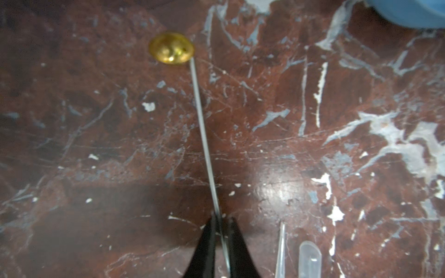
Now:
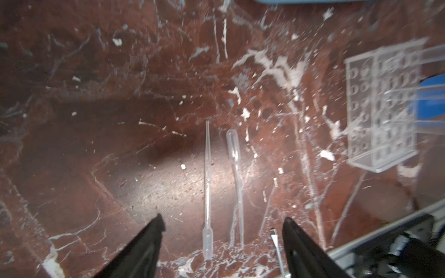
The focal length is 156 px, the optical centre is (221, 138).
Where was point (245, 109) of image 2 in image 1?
[336, 208]
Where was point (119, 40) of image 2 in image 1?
[152, 104]
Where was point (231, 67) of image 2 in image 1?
[324, 141]
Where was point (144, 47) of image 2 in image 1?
[185, 113]
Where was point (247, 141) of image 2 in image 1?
[331, 255]
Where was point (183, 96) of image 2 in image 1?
[237, 185]
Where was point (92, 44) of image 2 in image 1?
[115, 111]
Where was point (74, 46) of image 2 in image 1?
[94, 114]
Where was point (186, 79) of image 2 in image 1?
[244, 159]
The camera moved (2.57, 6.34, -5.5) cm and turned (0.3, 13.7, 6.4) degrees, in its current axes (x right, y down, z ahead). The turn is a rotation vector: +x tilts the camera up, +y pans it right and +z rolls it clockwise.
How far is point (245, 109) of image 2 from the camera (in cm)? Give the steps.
In image 1: (336, 208)
Lens distortion: small, but non-square pixels can throw off triangulation
Depth by eye ~ 16.7 cm
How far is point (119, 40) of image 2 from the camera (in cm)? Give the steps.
In image 1: (152, 104)
Lens distortion: small, but non-square pixels can throw off triangulation
Depth by eye ~ 12.7 cm
